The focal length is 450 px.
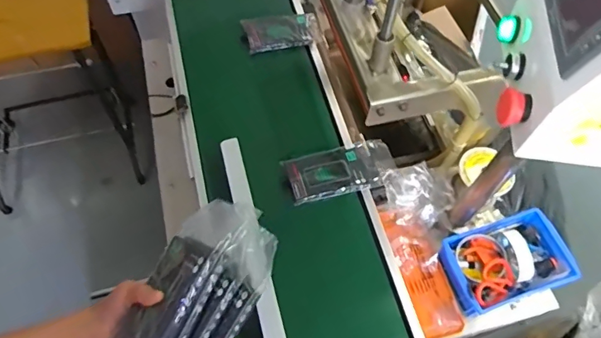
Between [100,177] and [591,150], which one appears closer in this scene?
[591,150]

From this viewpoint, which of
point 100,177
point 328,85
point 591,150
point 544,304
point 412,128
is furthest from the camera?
point 100,177

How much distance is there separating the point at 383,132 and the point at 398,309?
599 millimetres

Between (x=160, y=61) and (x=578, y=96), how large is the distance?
0.865 meters

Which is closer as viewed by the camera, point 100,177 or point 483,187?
point 483,187

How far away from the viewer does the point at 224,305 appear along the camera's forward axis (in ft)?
1.506

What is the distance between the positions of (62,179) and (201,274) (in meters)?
1.234

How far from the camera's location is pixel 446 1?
1.660 meters

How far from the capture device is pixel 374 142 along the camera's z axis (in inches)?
33.31

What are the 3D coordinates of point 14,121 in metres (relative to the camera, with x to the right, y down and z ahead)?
(-1.014, -0.169, 1.583)

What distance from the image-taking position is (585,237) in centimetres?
194.2

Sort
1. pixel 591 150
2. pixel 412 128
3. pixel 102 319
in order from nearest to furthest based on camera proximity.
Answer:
pixel 591 150
pixel 102 319
pixel 412 128

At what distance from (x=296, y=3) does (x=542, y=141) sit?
29.40 inches

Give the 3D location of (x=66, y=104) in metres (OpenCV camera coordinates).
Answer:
(-0.836, -0.232, 1.594)

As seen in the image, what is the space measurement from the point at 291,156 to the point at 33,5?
2.348 ft

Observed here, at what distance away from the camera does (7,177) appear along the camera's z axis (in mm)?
1444

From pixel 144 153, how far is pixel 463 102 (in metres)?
1.113

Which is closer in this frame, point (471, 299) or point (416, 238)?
point (471, 299)

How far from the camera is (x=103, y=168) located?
1.492 metres

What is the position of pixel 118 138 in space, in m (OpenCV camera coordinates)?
(-0.605, -0.103, 1.484)

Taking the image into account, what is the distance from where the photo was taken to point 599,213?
1941 millimetres

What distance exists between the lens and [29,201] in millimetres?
1456

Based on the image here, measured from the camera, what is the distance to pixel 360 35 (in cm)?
69.9
